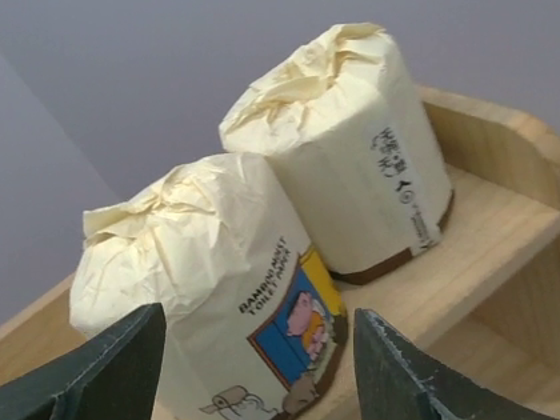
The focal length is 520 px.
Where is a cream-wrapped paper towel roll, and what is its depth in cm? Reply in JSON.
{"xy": [335, 116], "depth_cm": 25.4}
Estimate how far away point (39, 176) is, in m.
0.588
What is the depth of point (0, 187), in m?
0.563
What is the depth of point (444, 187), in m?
0.312
